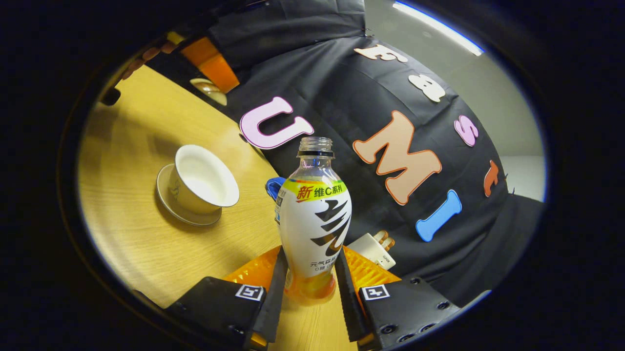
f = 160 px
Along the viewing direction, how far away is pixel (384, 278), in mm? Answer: 79mm
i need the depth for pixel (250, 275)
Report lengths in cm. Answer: 8.4cm
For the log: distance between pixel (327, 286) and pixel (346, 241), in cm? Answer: 53.7cm
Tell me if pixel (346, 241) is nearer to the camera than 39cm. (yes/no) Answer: no
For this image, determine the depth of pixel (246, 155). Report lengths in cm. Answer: 50.3cm
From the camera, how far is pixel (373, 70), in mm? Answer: 630mm
